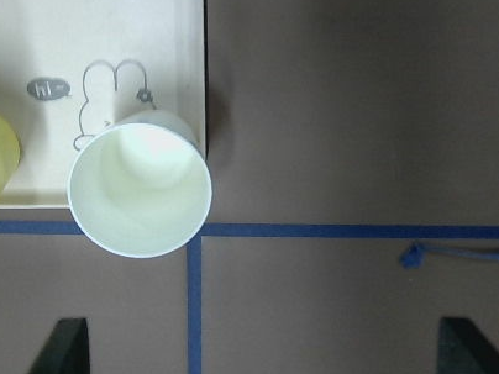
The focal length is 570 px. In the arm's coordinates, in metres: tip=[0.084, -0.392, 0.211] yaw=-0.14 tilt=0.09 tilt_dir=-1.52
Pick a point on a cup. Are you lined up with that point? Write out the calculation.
Cup: pixel (140, 191)
Where the gripper would land: (238, 139)
Gap right in the picture ≈ -0.067 m
Gap up in the picture ≈ -0.032 m
Picture right, in the arm's axes = (cos(yaw), sin(yaw)) = (cos(-0.14), sin(-0.14)) = (0.990, -0.140)
Picture up, in the arm's axes = (-sin(yaw), cos(yaw)) = (0.140, 0.990)
Move = gap right × picture right + gap up × picture up = -0.067 × (0.990, -0.140) + (-0.032) × (0.140, 0.990) = (-0.071, -0.022) m
New position = tip + move = (0.084, -0.392) + (-0.071, -0.022) = (0.013, -0.414) m
Distance to move = √((-0.071)² + (-0.022)²) = 0.074 m
Lined up (within 0.02 m)? 0.074 ≥ 0.02, so no
